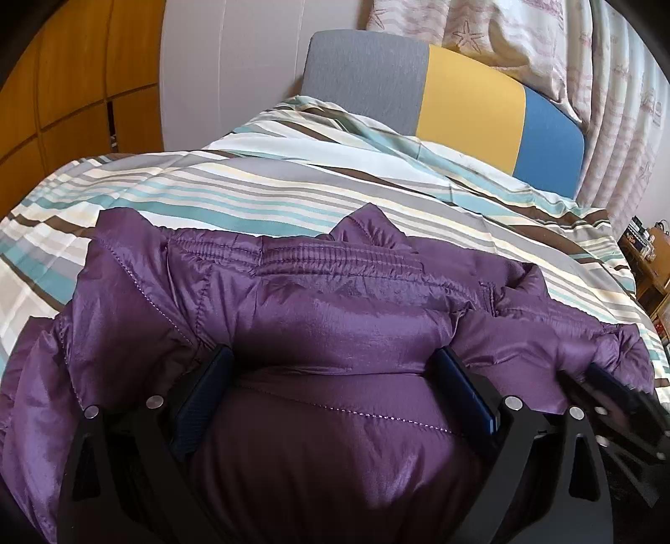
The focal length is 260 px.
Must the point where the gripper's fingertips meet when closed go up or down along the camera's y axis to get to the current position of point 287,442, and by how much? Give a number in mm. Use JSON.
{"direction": "down", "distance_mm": 19}

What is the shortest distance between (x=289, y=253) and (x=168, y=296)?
0.06 m

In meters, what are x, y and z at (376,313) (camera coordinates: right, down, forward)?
(0.017, 0.014, 0.105)

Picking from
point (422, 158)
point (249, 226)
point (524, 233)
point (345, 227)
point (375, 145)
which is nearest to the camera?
point (345, 227)

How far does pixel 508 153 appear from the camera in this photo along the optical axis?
66.0 centimetres

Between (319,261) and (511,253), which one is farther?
(511,253)

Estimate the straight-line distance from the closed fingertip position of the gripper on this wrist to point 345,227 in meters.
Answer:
0.08

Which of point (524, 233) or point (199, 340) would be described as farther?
point (524, 233)

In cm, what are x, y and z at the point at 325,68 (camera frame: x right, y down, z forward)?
(-3.1, -66.4, 61.2)

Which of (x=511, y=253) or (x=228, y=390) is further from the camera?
(x=511, y=253)

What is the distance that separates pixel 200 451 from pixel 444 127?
0.89 metres

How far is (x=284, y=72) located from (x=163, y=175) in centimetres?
99.0

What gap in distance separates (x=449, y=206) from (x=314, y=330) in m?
0.27

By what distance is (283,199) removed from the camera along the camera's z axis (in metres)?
0.24

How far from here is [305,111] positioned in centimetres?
63.6

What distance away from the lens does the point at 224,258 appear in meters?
0.12

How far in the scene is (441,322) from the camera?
110 millimetres

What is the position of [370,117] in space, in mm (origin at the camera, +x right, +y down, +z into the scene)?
(108, -497, 677)

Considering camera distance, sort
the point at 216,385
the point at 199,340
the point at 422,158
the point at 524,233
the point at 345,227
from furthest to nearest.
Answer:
the point at 422,158, the point at 524,233, the point at 345,227, the point at 199,340, the point at 216,385

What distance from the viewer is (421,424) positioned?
7.8cm

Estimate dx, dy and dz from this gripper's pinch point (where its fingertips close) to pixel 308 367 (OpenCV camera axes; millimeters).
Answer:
(-11, 1, -29)

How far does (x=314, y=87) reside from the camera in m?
0.65

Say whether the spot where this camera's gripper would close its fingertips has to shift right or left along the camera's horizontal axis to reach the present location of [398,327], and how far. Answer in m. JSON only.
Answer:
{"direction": "right", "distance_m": 0.026}

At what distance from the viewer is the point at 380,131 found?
0.65 m

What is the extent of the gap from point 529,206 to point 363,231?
811 millimetres

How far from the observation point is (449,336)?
0.360ft

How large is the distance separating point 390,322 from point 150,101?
1.62m
